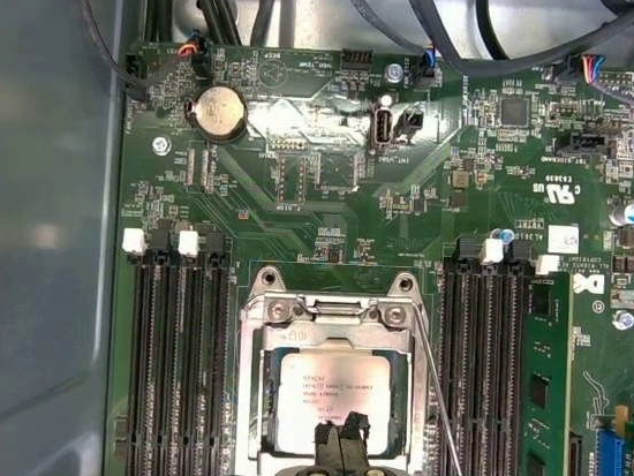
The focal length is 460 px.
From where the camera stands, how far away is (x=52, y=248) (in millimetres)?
143

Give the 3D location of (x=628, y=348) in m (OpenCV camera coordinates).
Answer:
(0.132, 0.047, 0.191)

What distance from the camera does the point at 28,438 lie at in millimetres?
132

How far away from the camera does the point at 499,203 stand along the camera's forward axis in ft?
0.63

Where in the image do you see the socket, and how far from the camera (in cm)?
(253,375), 18.2 cm

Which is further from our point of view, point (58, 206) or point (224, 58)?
point (224, 58)

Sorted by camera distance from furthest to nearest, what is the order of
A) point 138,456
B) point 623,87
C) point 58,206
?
point 623,87 > point 138,456 > point 58,206

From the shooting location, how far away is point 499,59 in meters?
0.20

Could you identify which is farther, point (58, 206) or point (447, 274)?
point (447, 274)

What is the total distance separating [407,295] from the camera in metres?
0.19

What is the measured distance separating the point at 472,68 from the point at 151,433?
0.19 meters

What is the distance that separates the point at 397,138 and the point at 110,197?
120mm

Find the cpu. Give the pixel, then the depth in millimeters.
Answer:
(336, 392), 176 millimeters

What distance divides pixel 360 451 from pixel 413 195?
0.10 meters

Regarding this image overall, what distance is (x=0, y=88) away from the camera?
117mm

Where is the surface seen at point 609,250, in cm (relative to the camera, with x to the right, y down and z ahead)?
(12.4, 0.5, 19.4)

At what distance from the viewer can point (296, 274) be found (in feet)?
0.61

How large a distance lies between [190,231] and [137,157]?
3.8 centimetres

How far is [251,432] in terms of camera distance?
180 mm
